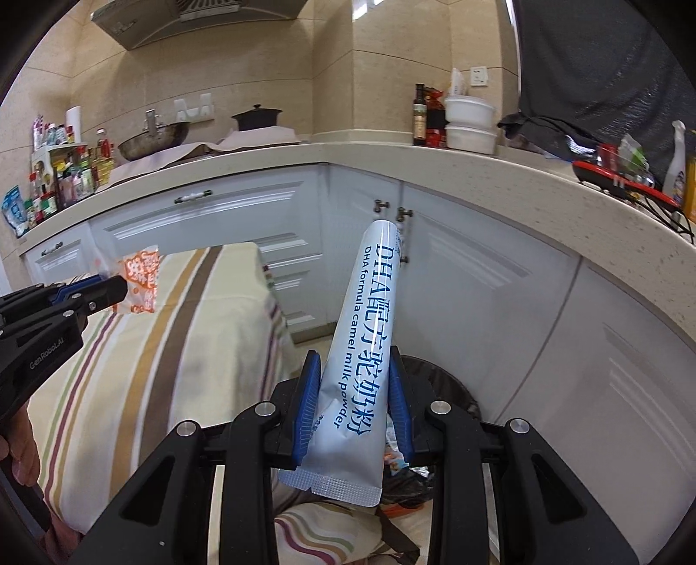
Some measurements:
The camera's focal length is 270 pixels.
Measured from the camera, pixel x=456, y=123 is 27.4 inches away.
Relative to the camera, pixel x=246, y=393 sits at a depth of 9.2 inches.
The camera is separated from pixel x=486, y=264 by 12.8 inches.
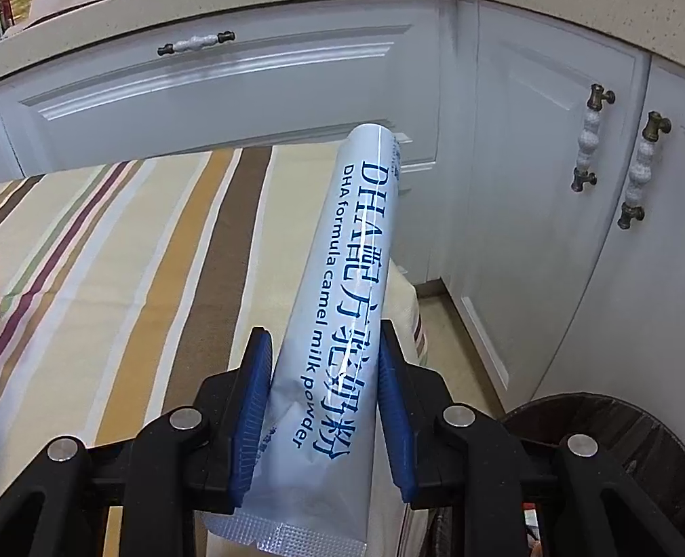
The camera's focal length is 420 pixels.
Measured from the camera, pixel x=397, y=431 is 3.4 inches away.
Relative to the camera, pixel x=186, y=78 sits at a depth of 21.9 inches.
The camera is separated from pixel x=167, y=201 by 12.5 inches.
